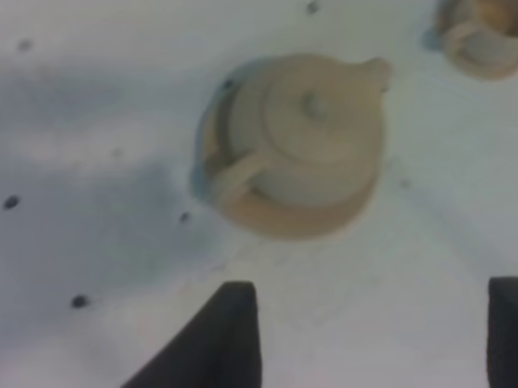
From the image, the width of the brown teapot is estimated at 3.7 inches.
